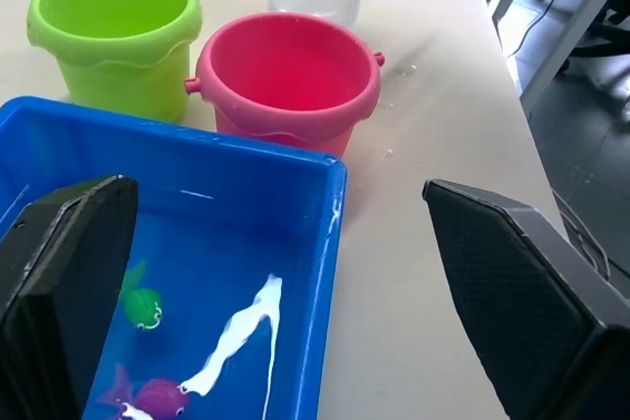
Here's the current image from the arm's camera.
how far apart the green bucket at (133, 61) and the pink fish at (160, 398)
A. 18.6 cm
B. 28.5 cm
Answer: A. 18.6 cm
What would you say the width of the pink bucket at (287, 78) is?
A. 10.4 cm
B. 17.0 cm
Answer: A. 10.4 cm
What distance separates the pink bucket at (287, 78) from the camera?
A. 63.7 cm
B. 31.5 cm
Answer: B. 31.5 cm
